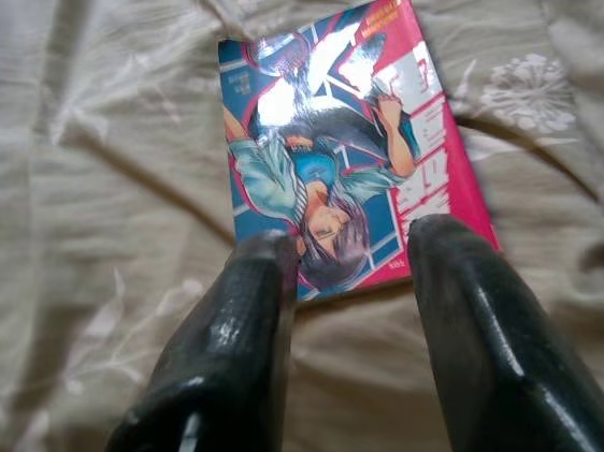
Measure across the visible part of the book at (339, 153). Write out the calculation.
Real size ≈ 15.1 cm
Edges: (230, 183), (453, 122)
Size in the image = √((453 − 230)² + (183 − 122)²) = 231 px
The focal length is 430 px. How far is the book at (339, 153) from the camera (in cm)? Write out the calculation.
Distance = focal length × real size / size in the image = 430 × 15.1 / 231 = 28.1 cm
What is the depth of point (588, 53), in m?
0.221
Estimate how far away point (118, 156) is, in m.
0.337
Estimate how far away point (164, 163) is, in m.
0.323
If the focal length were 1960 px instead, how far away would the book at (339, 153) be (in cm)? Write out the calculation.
Distance = focal length × real size / size in the image = 1960 × 15.1 / 231 = 128.1 cm
